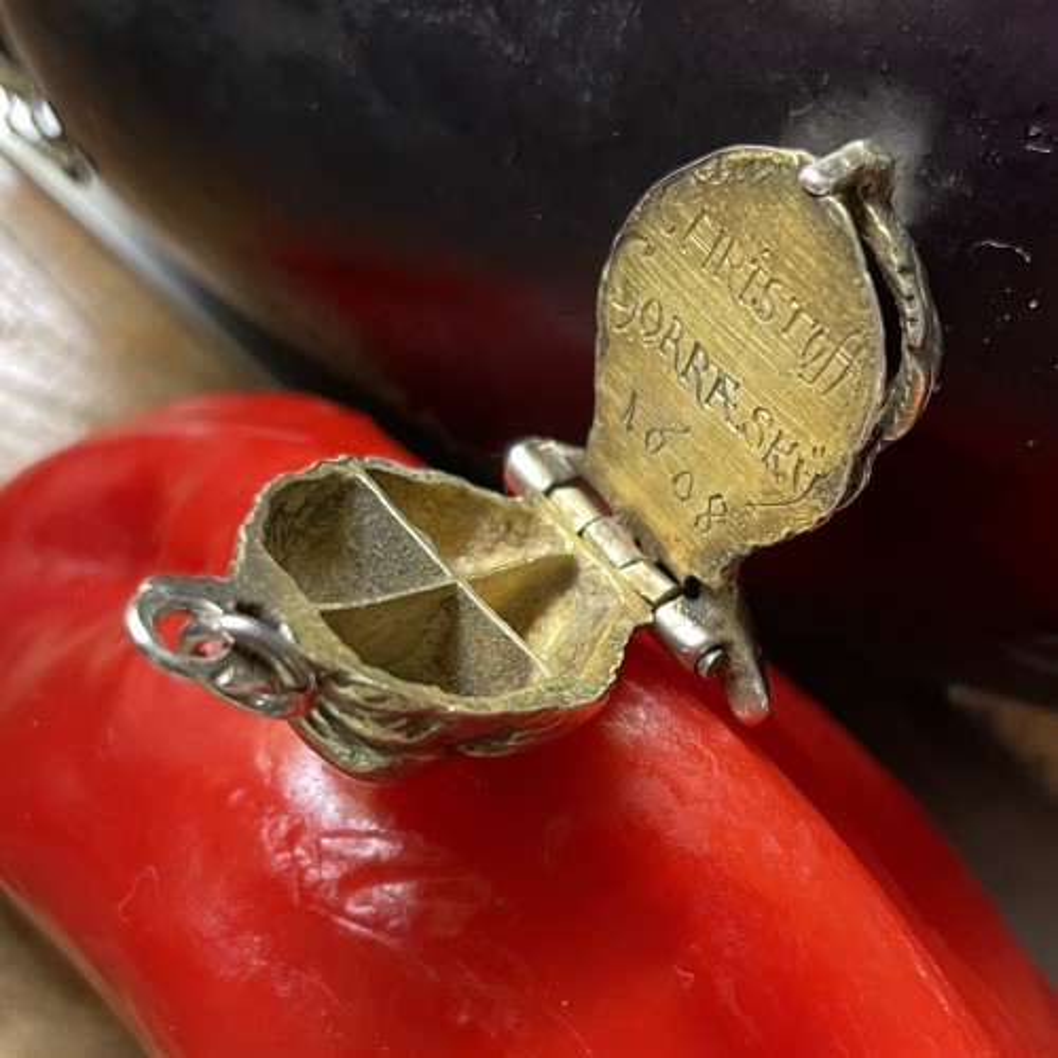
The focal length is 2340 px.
(1) I'm checking: the metal hinge at pixel x=623, y=555 further than 15 cm from the camera?
Solution: No.
(2) Any idea how far the metal hinge at pixel x=623, y=555 is from the pomander interior compartment at pixel x=434, y=587?
Solution: 1.2 cm.
(3) Looking at this photo, what's the depth of the pomander interior compartment at pixel x=434, y=587?
Solution: 11.2 cm.
